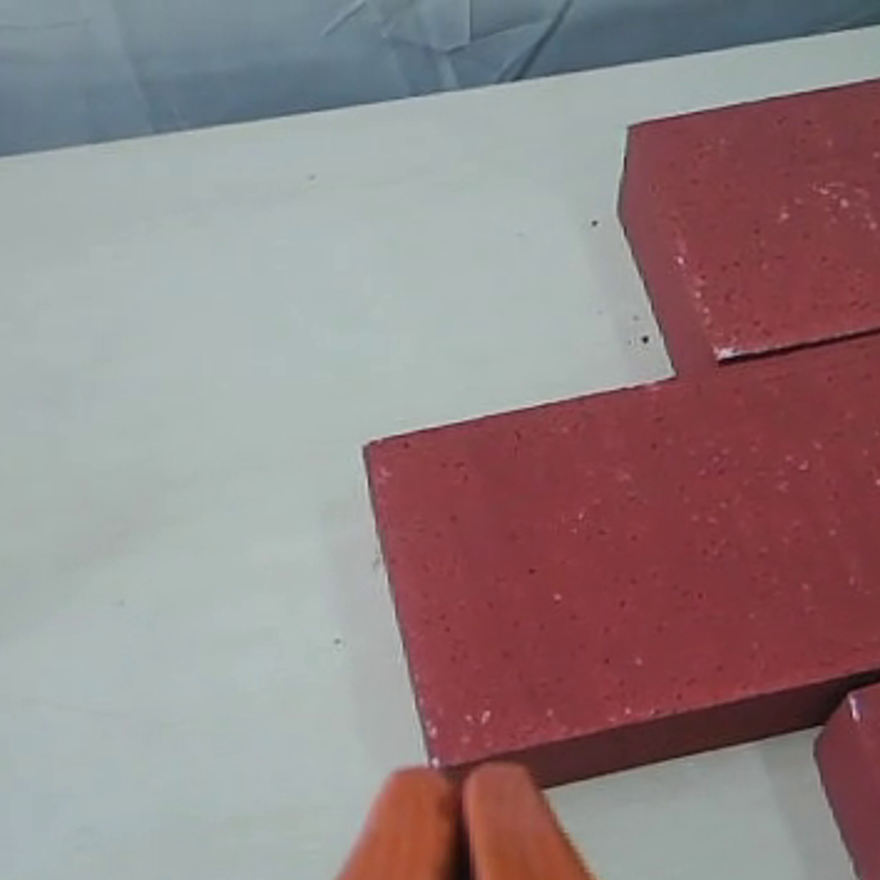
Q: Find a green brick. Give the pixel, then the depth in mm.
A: I can't spot any green brick.
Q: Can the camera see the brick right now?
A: yes
